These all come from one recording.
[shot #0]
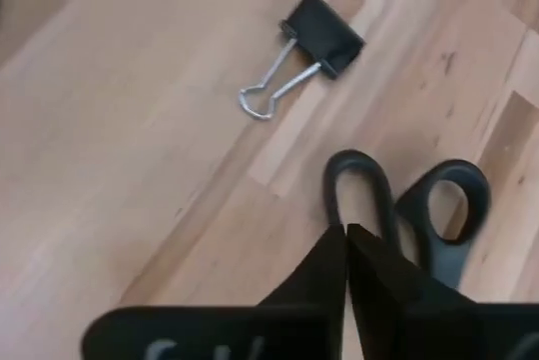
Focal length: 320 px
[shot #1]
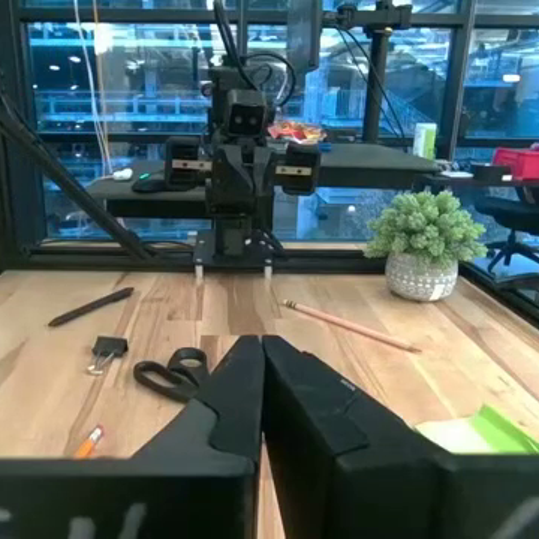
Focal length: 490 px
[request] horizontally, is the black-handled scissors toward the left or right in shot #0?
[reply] Right.
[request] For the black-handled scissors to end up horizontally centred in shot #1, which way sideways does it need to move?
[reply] Right.
